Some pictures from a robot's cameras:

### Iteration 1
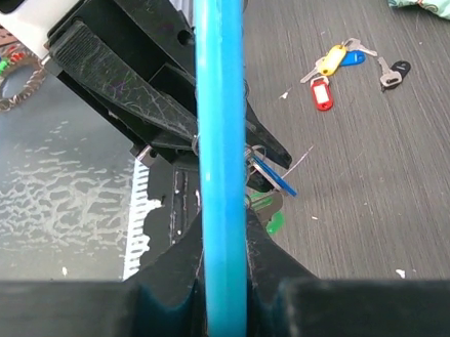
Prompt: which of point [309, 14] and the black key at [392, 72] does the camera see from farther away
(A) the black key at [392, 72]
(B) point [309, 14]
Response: B

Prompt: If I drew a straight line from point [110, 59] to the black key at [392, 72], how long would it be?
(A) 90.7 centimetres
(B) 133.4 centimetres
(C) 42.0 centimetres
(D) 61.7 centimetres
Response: C


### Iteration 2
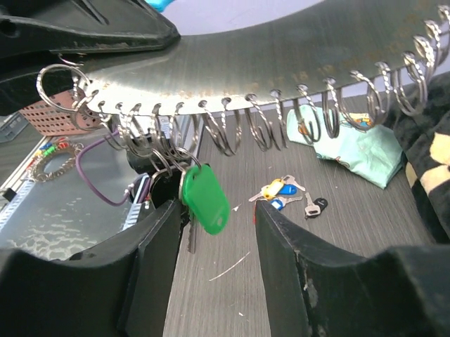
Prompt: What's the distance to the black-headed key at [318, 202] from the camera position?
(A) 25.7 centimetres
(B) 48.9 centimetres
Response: B

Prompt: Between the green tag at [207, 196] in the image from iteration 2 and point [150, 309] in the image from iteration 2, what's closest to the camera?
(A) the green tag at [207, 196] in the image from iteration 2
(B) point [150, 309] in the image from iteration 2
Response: B

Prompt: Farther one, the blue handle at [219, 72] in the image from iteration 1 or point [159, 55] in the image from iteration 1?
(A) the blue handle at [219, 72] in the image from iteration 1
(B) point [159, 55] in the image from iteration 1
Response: B

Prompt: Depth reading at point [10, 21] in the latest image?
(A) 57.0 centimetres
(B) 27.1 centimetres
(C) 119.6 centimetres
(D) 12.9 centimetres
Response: D

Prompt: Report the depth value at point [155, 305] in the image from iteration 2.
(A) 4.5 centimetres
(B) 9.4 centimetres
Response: B

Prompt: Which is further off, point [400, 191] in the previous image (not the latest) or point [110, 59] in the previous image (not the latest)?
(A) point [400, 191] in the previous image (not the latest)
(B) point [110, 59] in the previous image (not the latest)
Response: A

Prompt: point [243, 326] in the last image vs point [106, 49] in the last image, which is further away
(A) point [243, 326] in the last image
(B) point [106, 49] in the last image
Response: A

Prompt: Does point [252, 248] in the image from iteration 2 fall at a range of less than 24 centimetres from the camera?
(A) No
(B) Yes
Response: A

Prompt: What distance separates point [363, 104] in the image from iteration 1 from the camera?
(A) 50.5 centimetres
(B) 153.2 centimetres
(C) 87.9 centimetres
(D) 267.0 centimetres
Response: A

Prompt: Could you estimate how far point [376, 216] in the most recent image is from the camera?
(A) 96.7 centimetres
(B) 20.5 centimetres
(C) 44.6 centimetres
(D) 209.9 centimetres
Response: C

